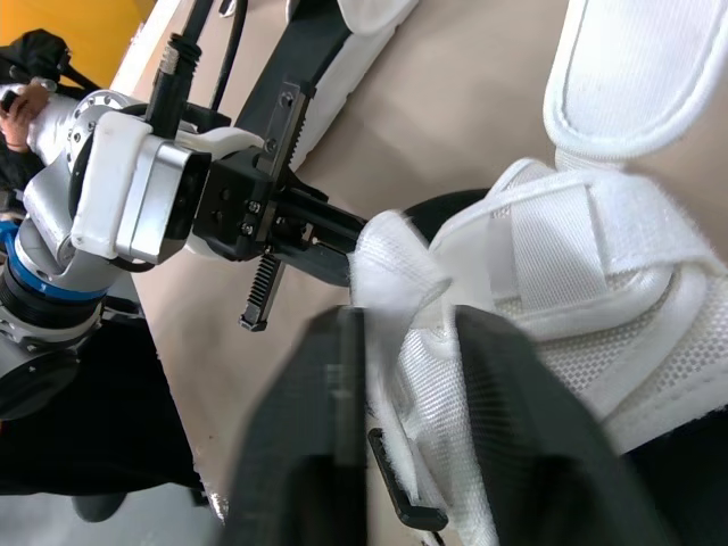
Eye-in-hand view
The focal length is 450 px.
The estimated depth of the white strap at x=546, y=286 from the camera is 11 centimetres.
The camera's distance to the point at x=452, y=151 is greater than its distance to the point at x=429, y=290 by 14 centimetres.
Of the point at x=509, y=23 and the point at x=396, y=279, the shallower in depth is the point at x=396, y=279.
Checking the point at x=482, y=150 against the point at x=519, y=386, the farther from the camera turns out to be the point at x=482, y=150.
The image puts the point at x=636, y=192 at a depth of 11 centimetres.
